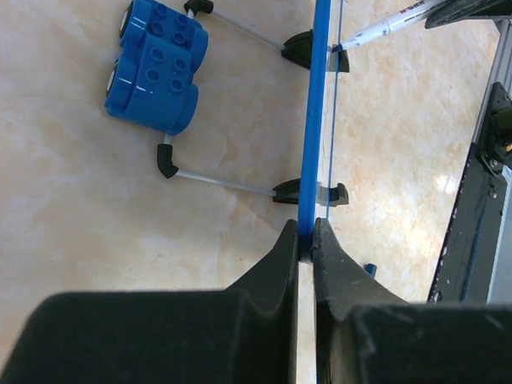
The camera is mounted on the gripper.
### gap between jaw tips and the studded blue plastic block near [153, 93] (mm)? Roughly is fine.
161

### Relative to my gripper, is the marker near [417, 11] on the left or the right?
right

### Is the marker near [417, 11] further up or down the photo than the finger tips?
up

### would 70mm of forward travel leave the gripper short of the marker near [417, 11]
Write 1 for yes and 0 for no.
1

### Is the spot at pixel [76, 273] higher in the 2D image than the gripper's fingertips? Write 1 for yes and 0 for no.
0

